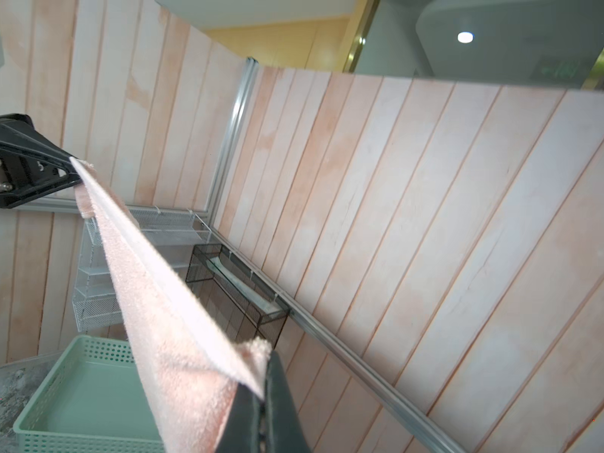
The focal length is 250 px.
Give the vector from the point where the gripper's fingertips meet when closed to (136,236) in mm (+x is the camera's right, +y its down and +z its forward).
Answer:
(-67, -44, 23)

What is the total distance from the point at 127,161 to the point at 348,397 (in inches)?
31.75

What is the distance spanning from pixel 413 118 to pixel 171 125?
0.630 meters

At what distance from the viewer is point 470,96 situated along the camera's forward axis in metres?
0.521

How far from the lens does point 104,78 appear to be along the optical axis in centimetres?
54.0

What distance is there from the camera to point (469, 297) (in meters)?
0.508

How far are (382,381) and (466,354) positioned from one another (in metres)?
0.163

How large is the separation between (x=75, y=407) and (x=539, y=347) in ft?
3.138

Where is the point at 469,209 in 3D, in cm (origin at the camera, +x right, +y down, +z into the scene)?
(29.4, -3.0, 51.5)

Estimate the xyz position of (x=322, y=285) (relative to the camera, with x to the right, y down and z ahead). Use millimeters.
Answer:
(45, 141, 670)

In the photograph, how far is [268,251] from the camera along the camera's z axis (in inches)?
30.29

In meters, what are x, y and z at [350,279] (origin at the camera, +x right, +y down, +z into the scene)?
(0.107, 0.118, 0.631)

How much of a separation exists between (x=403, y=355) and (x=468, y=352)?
0.110 m

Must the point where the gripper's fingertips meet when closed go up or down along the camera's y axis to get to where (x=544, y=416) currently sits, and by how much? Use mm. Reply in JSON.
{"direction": "down", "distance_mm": 217}

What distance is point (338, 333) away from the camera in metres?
0.642

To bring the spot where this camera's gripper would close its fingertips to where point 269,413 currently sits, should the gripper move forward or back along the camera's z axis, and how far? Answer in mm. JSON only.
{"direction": "back", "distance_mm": 27}

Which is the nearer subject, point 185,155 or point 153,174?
point 153,174

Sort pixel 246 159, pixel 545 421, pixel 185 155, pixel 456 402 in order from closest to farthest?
pixel 545 421
pixel 456 402
pixel 185 155
pixel 246 159

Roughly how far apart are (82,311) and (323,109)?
32.11 inches

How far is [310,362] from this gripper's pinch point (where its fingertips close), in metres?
0.649

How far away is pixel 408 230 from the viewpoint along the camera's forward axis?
568 millimetres

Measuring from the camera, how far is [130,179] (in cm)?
66.3

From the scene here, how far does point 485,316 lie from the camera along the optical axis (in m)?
0.496

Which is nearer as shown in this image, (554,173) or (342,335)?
(554,173)

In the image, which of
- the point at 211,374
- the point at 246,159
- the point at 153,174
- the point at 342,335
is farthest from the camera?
the point at 246,159

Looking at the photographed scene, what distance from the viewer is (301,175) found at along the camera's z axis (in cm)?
71.4

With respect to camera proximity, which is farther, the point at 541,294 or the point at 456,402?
the point at 456,402
